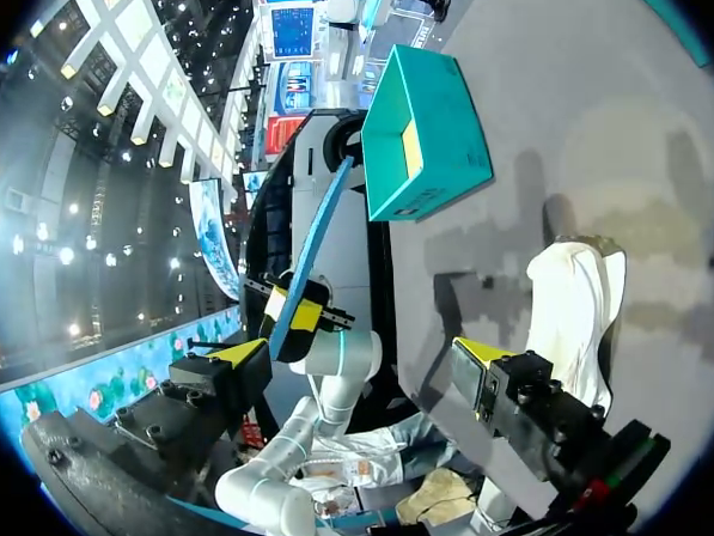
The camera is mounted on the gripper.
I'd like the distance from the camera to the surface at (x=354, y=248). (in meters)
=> 2.70 m
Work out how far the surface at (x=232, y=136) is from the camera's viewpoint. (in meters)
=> 6.37 m
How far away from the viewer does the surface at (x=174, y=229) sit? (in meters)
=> 5.53 m
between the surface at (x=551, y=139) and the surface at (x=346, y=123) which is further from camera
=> the surface at (x=346, y=123)
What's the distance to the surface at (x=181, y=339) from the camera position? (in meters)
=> 5.59 m
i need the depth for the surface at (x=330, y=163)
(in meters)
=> 2.63 m
